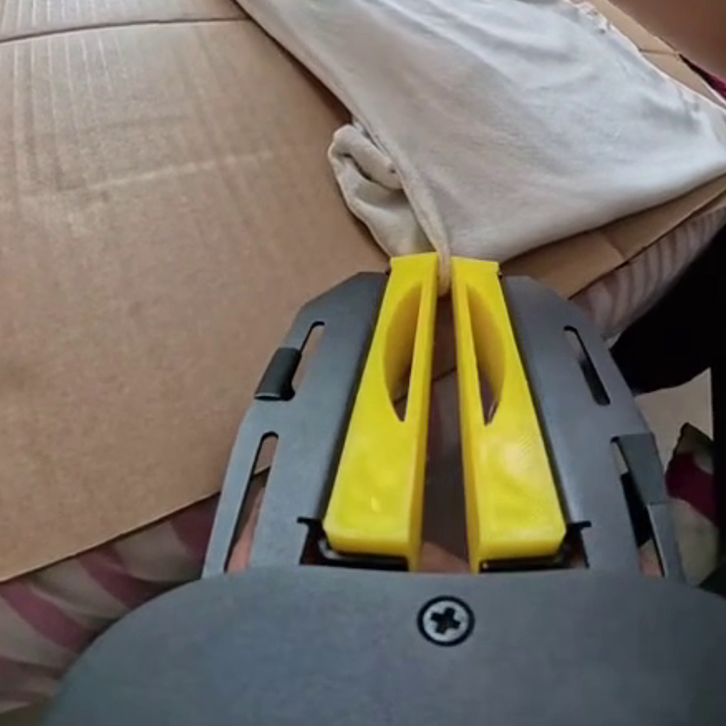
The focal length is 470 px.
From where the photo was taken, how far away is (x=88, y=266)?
0.809 ft

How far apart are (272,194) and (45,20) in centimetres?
30.7

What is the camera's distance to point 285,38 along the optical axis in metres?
0.38

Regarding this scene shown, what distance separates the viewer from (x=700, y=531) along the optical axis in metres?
0.71

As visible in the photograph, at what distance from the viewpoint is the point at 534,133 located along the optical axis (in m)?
0.44

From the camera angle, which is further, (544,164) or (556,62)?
(556,62)

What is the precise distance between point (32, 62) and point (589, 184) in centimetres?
55.3

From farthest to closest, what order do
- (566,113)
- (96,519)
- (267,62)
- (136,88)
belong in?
(566,113) > (267,62) > (136,88) > (96,519)

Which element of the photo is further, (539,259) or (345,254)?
(539,259)

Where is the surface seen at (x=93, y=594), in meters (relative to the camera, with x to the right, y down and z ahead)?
(-0.146, 0.130, 0.219)

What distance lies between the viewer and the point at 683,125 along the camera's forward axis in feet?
2.04

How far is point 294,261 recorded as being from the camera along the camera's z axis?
11.56 inches

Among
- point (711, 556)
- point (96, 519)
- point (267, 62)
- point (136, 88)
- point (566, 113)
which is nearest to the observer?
point (96, 519)

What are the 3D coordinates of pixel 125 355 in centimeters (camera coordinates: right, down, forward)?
(-12.8, 0.1, 23.7)

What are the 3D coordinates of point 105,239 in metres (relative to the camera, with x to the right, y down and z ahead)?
(-0.159, -0.067, 0.256)

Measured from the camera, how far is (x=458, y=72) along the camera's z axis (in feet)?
1.44

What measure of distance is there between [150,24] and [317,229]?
28.6 centimetres

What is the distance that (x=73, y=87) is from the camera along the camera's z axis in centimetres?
28.6

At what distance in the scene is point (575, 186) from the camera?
0.42 m

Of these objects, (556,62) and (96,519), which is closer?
(96,519)

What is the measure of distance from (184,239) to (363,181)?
0.14 meters

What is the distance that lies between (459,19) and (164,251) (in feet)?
1.77

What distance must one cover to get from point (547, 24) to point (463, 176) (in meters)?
0.57
